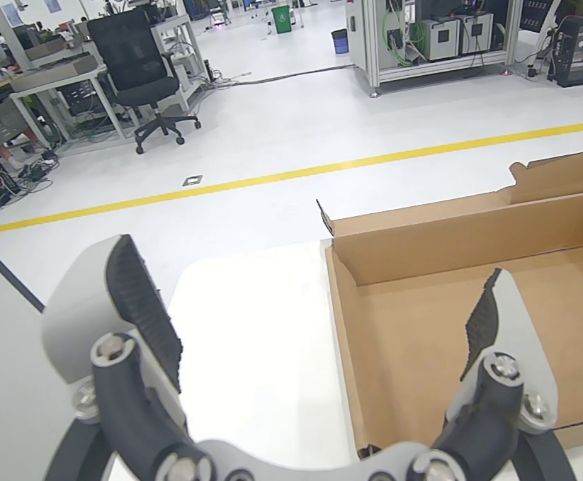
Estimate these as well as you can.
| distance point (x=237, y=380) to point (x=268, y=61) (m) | 4.8 |
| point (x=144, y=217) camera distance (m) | 2.2 |
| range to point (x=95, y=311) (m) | 0.1 |
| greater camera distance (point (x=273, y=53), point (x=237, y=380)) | point (x=273, y=53) |
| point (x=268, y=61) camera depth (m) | 4.4 |
